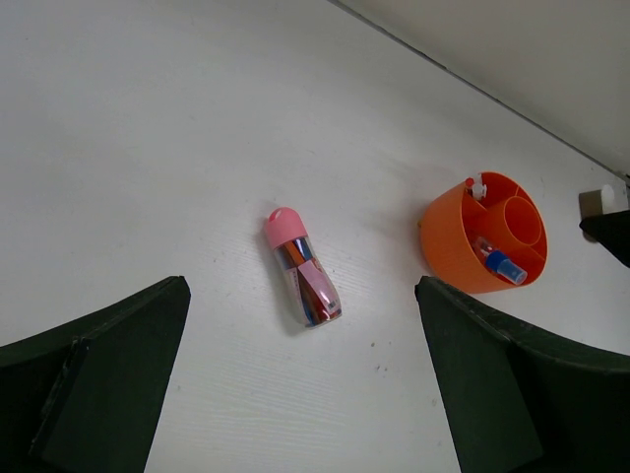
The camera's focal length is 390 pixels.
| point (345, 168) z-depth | 50.9 centimeters |
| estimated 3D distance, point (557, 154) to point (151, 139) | 72.2 centimeters |
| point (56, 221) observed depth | 35.3 centimeters |
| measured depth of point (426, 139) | 59.1 centimeters |
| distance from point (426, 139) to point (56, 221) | 49.4 centimeters |
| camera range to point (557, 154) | 73.6 centimeters |
